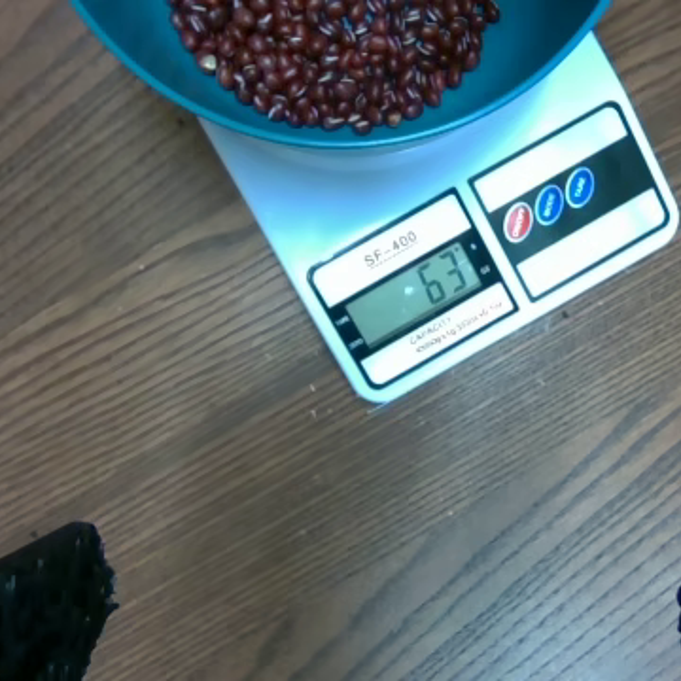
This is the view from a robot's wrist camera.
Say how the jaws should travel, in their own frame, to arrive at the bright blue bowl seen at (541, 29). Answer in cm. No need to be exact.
It's 4 cm to the right, 8 cm up and 15 cm forward in the gripper's frame.
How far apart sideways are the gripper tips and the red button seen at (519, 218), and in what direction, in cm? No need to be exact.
Approximately 4 cm to the right.
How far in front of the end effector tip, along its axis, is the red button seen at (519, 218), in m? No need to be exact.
0.17 m.
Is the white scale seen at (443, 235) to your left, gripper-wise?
no
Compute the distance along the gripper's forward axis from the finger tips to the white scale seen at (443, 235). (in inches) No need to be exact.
I'd say 6 in.
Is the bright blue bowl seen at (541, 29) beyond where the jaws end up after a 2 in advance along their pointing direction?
yes
